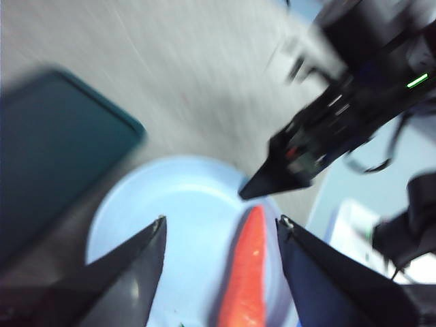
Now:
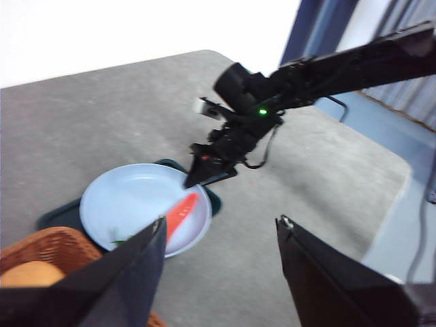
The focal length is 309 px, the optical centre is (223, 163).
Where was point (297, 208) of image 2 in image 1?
[247, 126]
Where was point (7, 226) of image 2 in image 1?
out of view
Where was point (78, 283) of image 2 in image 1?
on the gripper
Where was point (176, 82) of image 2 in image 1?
out of view
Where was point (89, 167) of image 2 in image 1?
out of view
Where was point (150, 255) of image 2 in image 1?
on the gripper
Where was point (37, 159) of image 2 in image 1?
out of view
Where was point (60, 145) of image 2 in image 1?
out of view
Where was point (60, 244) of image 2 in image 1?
out of view
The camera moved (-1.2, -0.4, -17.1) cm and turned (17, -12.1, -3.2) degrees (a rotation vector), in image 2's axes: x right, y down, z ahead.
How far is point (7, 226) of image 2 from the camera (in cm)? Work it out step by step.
In image 1: out of view, so can't triangulate
Estimated depth ≈ 46.0 cm
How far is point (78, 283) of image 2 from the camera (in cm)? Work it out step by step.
In image 1: it moves with the camera, so can't triangulate
Estimated depth ≈ 8.0 cm
